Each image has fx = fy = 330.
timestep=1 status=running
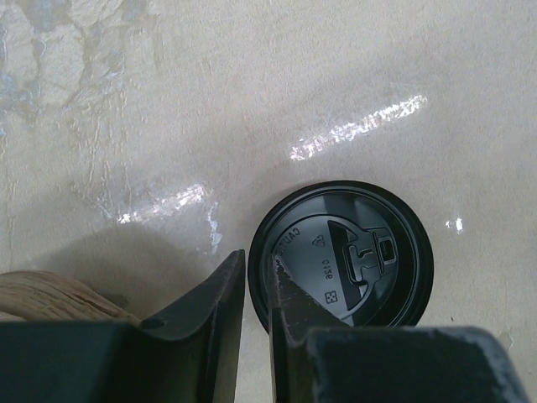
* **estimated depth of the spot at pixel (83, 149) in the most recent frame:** 7.1in.
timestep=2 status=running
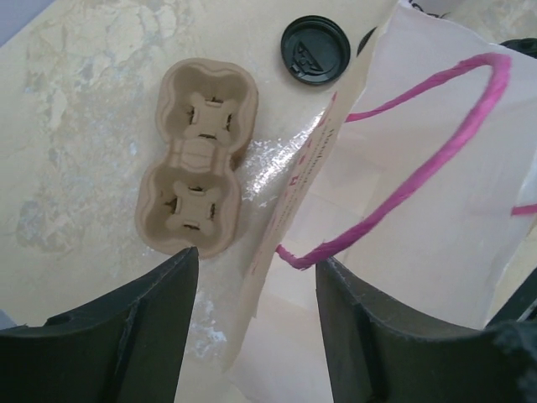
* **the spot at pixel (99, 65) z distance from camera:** 16.3in.
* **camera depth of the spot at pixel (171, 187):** 14.7in.
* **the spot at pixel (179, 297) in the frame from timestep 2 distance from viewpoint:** 4.6in.
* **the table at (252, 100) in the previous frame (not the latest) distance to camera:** 7.1in.
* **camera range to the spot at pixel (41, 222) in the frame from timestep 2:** 15.7in.
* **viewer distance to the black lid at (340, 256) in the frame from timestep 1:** 6.8in.
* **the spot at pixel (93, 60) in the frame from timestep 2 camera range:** 16.3in.
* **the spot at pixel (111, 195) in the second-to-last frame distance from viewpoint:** 7.3in.
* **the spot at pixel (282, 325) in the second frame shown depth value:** 16.4in.
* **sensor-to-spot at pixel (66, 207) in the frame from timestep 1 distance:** 7.3in.
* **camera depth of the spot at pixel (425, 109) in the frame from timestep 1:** 7.2in.
